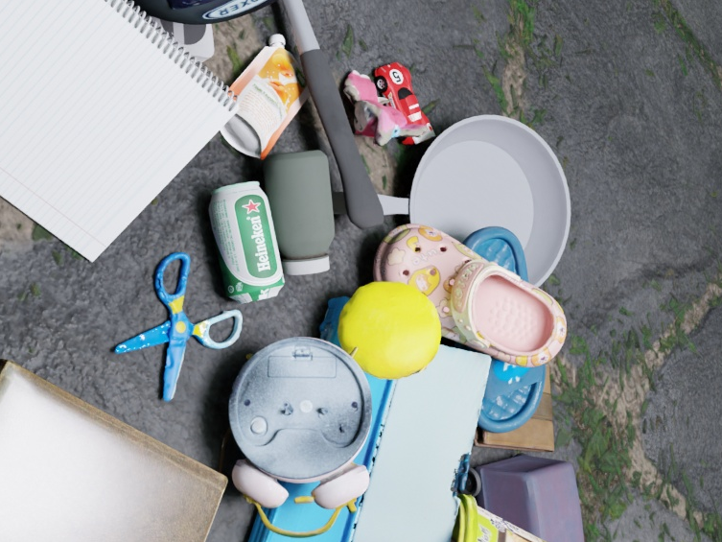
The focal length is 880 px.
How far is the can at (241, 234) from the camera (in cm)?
76.8
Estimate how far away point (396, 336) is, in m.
0.773
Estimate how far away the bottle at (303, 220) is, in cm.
79.7
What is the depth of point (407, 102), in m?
0.929
